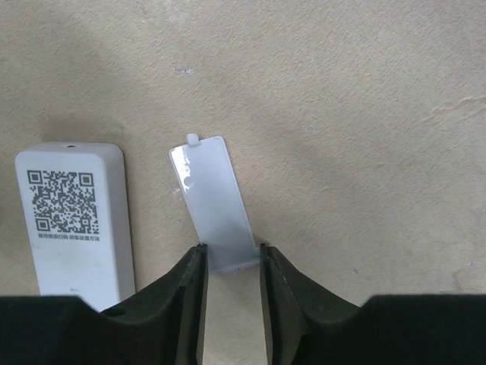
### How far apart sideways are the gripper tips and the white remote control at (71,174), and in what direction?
6.1 centimeters left

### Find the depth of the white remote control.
around 12.2 centimeters

